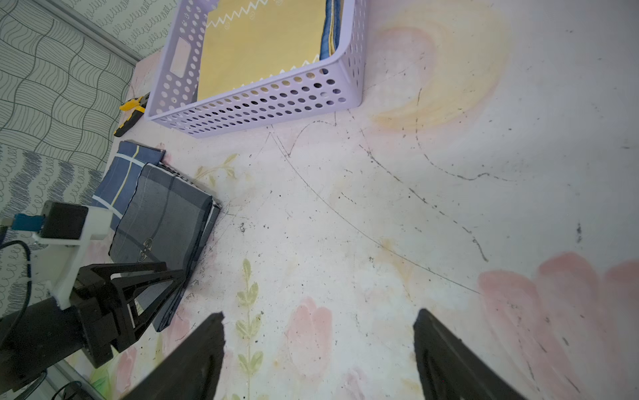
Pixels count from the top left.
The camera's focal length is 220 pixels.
**How much more forward travel do the fingers need to be level with the woven grey cloth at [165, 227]? (Unit: meters)**
Still 0.261 m.

**What's the lateral misalignment of the woven grey cloth relative to the jaws? (Unit: meters)**
About 0.265 m left.

**Do you know how far the fingertips are from the basket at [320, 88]? (Unit: meters)**
The gap is 0.210 m.

